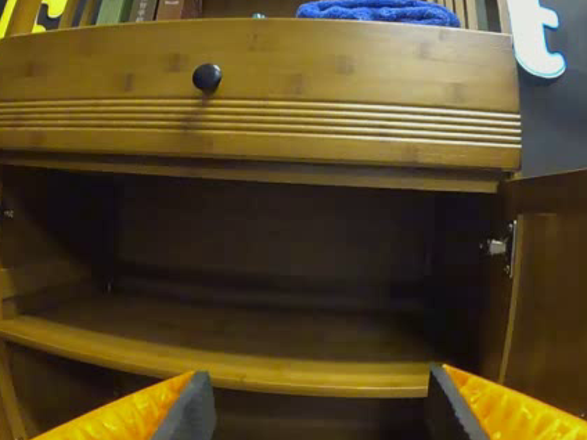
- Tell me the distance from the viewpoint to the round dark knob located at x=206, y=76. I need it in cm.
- 35.5cm
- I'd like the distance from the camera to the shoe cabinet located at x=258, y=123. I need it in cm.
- 37.0cm
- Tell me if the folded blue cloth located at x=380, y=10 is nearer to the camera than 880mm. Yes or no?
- yes
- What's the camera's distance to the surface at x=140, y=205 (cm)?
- 78.3cm
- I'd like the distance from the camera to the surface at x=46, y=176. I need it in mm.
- 535mm
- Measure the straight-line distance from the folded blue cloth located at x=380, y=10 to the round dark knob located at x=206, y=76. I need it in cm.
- 24.9cm
